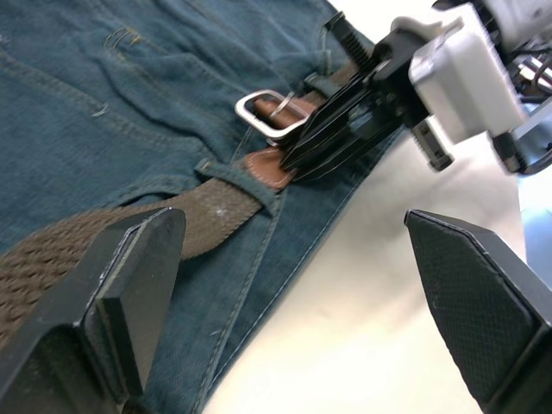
**Question:** Find which of the point at (451, 308) and the square silver buckle near (271, 116) lies farther from the camera.
**Answer:** the square silver buckle near (271, 116)

**Question:** Find which of the point at (98, 80) and the point at (392, 338) lies farther from the camera.
**Answer:** the point at (98, 80)

**Question:** Find which of the point at (426, 275) and the point at (225, 217) lies farther from the camera.
**Answer:** the point at (225, 217)

**Question:** Find which of the point at (468, 183) and the point at (198, 154) lies farther from the camera.
**Answer:** the point at (468, 183)

**Question:** Can you measure the square silver buckle near (271, 116) to the point at (451, 308)? Round it.
**Answer:** 18cm

